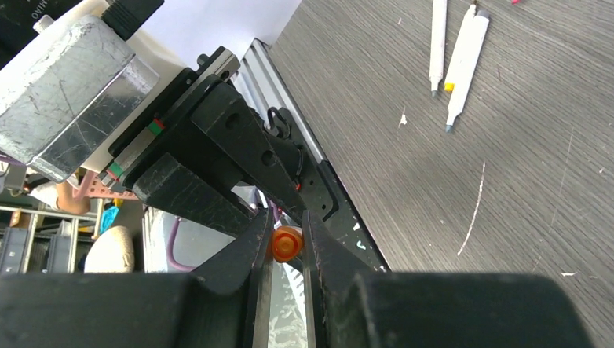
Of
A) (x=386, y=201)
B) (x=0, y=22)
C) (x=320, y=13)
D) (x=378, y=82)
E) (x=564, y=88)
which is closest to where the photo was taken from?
(x=0, y=22)

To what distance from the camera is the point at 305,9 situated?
540 mm

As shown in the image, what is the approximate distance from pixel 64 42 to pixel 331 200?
331mm

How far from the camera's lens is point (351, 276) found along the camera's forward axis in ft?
0.252

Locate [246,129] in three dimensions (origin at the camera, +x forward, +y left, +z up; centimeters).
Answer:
(15.6, 2.8, 2.1)

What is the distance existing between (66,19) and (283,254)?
4.05 inches

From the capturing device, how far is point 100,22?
0.089 meters

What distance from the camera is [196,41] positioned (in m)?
0.599

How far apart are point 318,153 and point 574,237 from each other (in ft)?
0.901

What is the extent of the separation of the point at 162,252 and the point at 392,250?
616mm

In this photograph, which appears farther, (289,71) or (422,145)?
(289,71)

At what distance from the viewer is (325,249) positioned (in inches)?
3.81

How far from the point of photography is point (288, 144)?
471mm

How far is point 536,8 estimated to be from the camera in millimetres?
283

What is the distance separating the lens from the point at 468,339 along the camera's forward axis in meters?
0.031

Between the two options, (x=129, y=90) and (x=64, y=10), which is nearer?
(x=129, y=90)

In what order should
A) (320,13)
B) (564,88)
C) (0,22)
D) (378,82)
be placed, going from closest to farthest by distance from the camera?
(0,22) < (564,88) < (378,82) < (320,13)

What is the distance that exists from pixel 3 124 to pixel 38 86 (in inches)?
0.51

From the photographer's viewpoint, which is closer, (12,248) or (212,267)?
(212,267)

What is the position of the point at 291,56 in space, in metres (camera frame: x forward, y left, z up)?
(0.543, 0.025, 0.188)

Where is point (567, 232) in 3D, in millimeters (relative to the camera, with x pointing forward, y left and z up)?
(236, -177, -40)

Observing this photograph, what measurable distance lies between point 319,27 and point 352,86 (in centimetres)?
13.9

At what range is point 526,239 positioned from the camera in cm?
25.3
